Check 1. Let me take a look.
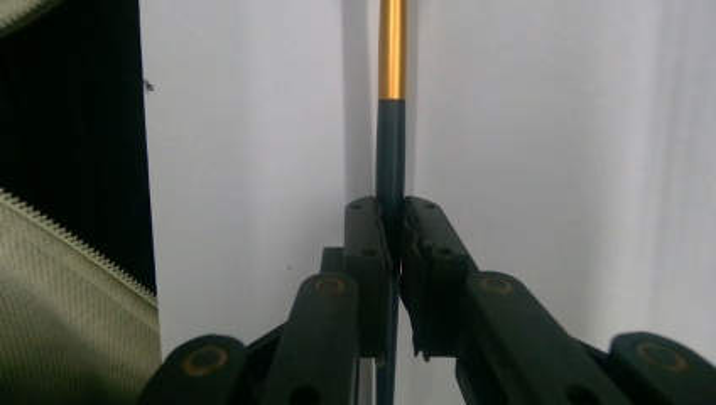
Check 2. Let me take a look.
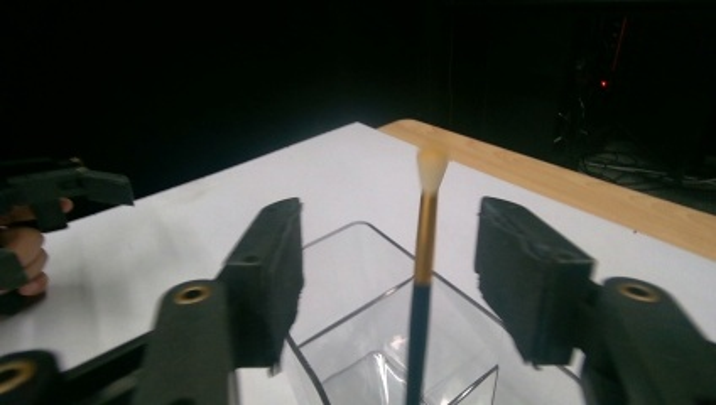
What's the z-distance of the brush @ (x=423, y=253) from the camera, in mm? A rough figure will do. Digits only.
105

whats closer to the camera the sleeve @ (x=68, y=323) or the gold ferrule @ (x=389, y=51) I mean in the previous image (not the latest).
gold ferrule

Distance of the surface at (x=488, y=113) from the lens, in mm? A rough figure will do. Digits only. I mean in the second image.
1580

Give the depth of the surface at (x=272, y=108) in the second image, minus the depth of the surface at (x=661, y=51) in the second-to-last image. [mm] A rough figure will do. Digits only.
1026

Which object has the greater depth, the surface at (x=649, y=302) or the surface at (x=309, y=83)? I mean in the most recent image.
surface at (x=309, y=83)

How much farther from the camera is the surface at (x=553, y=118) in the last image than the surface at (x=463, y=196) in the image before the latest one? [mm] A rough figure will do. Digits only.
1317

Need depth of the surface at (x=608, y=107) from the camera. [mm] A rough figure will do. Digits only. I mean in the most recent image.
1757

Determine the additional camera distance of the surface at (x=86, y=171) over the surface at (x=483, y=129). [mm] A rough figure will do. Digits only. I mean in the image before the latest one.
28

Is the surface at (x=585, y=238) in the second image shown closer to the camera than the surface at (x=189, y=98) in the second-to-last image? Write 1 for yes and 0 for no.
0

